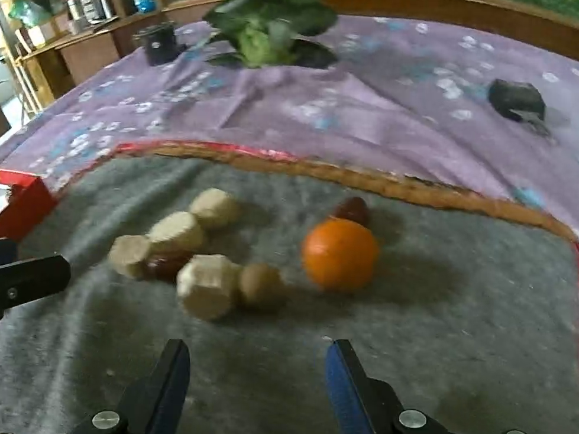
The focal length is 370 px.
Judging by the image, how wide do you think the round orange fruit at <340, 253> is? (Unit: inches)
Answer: I'd put it at 1.4 inches.
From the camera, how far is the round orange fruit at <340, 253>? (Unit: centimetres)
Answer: That's 15.3 centimetres.
